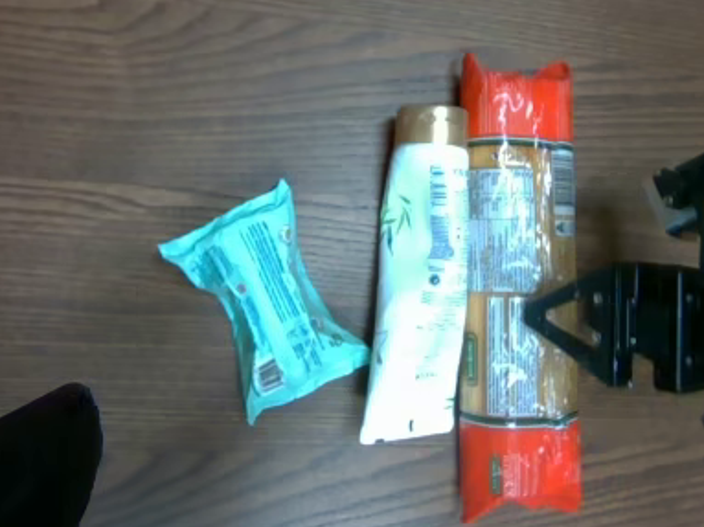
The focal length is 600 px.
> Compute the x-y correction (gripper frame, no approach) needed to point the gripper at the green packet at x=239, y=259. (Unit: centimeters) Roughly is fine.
Left 10 cm, down 11 cm.
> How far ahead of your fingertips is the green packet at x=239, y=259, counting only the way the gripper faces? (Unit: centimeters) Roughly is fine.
23 cm.
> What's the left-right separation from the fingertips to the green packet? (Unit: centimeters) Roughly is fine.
Left 10 cm.
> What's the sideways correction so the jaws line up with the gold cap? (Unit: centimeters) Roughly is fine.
Right 2 cm.
